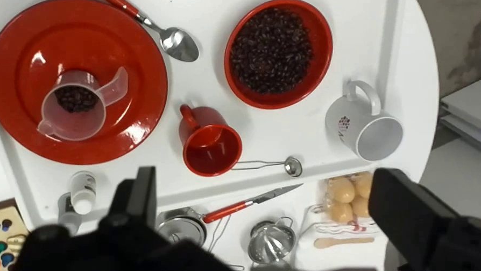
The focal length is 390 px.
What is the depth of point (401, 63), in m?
0.688
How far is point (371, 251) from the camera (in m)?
0.903
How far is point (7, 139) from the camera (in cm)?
60.5
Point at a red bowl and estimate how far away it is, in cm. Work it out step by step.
Position in the image: (318, 56)
Edge pixels: (236, 96), (319, 12)
Size in pixels = sqrt((319 - 236)**2 + (96 - 12)**2) = 118 px
Actual size ~ 16.3 cm
Distance from the camera = focal length * actual size / size in pixels = 390 * 16.3 / 118 = 53.9 cm
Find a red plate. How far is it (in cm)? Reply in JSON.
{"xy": [20, 87], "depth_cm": 57.7}
